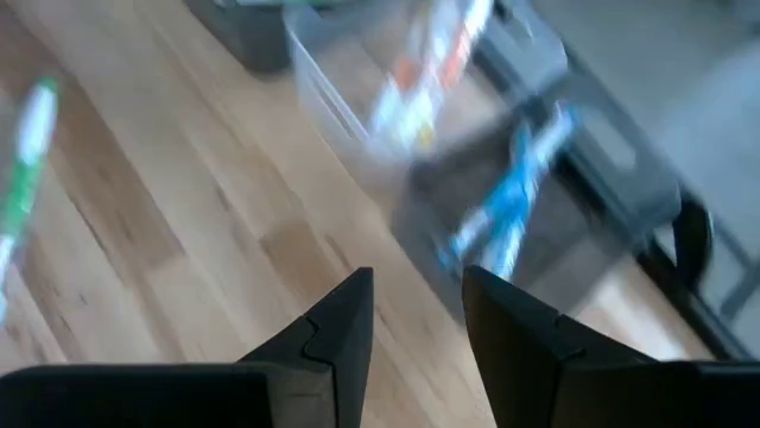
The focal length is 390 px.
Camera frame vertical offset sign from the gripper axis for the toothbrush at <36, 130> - Up.
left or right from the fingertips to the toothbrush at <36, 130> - Left.
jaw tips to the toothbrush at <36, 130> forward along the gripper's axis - 0.17 m.
